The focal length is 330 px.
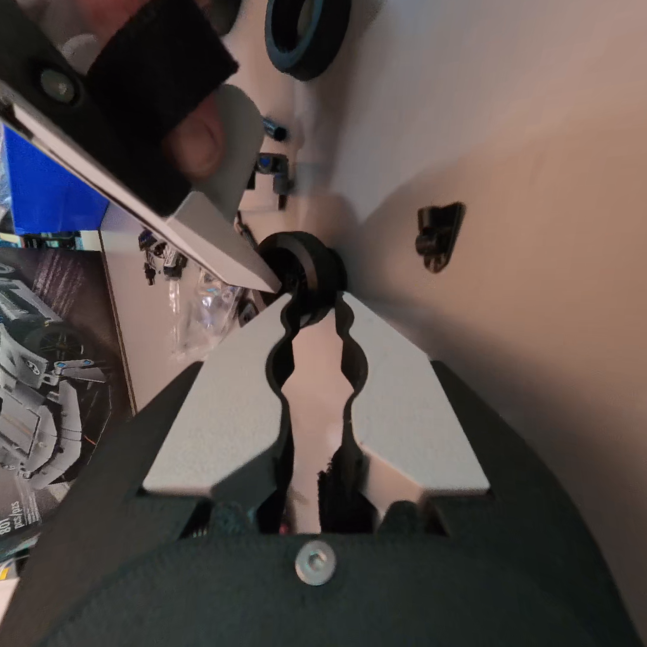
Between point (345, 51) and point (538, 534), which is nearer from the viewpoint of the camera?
point (538, 534)

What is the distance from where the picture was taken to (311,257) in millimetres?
136

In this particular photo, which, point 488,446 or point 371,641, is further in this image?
point 488,446

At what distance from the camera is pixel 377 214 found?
0.455 ft

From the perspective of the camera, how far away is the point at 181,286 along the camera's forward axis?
11.92 inches

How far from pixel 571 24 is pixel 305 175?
108 millimetres

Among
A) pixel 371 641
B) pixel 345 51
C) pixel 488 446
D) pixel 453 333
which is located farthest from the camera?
pixel 345 51

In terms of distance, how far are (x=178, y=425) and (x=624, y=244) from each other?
0.385 feet

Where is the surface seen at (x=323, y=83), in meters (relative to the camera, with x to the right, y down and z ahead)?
(0.000, -0.108, 0.152)

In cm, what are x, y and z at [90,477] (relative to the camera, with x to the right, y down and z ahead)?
(-4.5, 3.0, 6.3)

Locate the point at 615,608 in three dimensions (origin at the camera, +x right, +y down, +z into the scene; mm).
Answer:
(42, 41, 48)

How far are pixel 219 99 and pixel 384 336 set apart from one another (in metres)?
0.10

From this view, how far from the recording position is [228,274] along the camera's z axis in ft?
0.45

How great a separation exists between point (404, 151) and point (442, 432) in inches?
4.10

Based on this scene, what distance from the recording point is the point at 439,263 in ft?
0.39

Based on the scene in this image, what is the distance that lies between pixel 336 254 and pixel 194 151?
2.91 inches

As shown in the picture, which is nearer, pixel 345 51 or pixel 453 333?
pixel 453 333

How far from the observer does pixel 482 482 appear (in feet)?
0.21

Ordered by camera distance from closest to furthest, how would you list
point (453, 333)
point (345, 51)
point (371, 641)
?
point (371, 641), point (453, 333), point (345, 51)

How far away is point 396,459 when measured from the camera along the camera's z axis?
67mm

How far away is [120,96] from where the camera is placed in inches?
3.43

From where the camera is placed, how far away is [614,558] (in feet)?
0.30

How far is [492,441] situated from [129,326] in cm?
50.5
